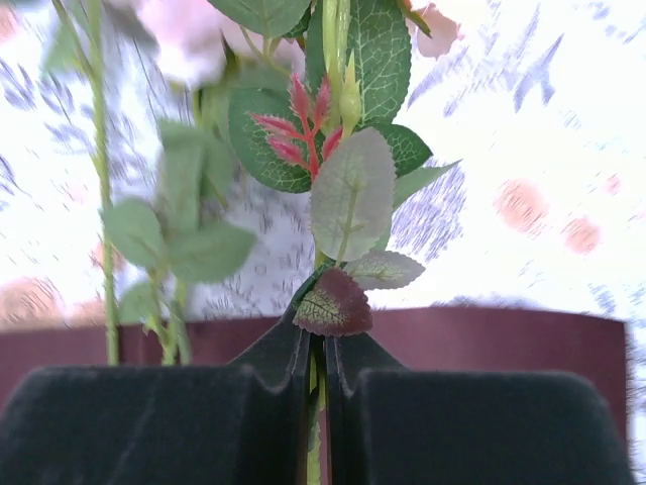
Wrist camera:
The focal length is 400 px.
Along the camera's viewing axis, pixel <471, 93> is 23.5 cm out.
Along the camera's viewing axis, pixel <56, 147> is 21.8 cm out.
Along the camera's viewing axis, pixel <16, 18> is 21.8 cm out.
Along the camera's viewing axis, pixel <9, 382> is 21.1 cm out.
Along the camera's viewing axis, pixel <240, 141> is 12.8 cm out.
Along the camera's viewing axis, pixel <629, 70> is 24.3 cm out.
